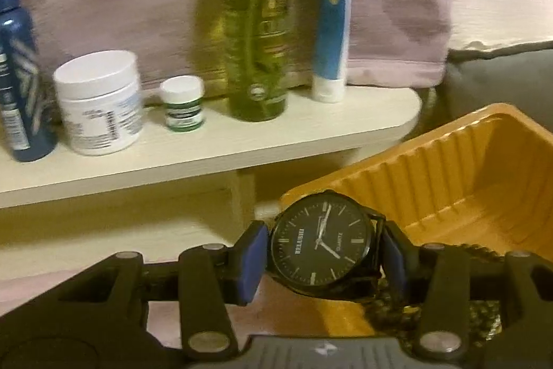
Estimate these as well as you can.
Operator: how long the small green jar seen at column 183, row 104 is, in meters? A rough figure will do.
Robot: 0.04 m
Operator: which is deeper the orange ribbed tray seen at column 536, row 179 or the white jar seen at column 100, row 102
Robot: the orange ribbed tray
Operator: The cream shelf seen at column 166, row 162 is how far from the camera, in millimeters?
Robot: 241 mm
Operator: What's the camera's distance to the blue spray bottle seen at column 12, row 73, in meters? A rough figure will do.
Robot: 0.20 m
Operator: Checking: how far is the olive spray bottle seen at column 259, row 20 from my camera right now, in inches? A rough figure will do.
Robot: 10 in
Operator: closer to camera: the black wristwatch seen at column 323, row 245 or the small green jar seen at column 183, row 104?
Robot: the black wristwatch
